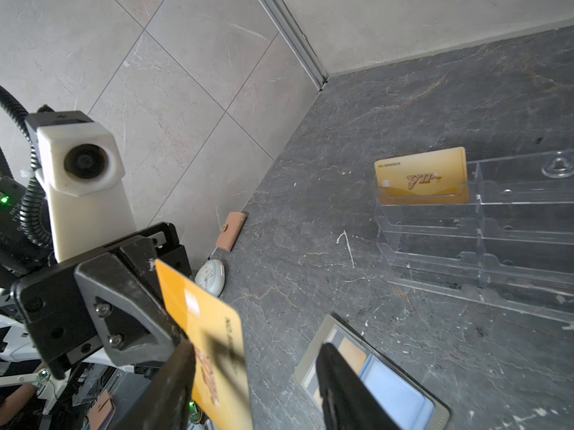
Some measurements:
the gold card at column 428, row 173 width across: 5.4 cm.
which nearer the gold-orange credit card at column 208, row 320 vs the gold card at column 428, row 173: The gold-orange credit card.
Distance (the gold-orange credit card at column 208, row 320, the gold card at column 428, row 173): 28.1 cm.
